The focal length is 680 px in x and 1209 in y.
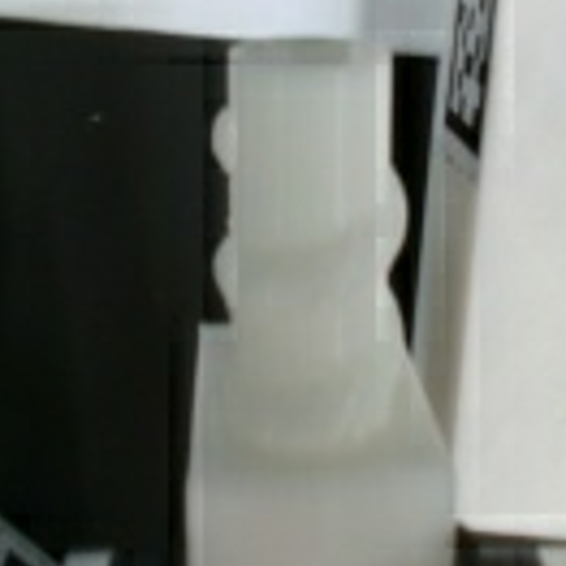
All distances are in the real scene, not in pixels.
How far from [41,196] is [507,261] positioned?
0.10 m

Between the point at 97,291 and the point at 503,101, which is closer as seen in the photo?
the point at 503,101

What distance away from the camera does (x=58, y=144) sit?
0.14 m

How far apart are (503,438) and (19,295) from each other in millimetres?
103

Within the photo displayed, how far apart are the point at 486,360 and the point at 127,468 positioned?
8.2 centimetres

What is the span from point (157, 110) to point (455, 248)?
0.07m

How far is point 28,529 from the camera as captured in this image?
16.0 cm

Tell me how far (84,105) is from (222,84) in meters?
0.03

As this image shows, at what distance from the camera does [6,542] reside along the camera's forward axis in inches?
6.05

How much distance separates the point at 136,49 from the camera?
0.14 meters

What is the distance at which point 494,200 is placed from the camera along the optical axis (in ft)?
0.41

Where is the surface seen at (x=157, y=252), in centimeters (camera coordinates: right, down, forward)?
(-2.8, -0.4, 15.1)

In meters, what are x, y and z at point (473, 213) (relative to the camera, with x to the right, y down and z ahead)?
(0.036, -0.007, 0.129)

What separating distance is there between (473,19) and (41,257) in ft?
0.31

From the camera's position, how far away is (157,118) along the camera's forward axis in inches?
5.77

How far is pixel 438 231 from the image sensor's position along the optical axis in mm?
146

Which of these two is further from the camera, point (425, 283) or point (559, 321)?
point (425, 283)

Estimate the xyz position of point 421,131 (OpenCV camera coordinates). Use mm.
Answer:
(31, -19, 152)

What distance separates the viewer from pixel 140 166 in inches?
5.82

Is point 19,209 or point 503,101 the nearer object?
point 503,101

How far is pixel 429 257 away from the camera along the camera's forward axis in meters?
0.15
